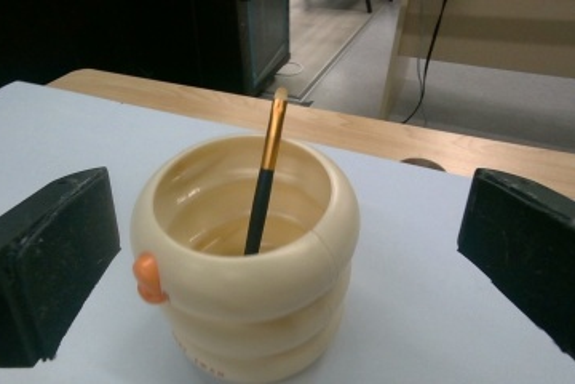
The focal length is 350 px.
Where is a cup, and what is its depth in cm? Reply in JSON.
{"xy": [251, 308], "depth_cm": 12.8}
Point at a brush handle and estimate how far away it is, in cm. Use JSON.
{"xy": [264, 188], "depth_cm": 17.2}
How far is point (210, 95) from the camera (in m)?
0.479
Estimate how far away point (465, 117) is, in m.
1.650
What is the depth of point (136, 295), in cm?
23.0
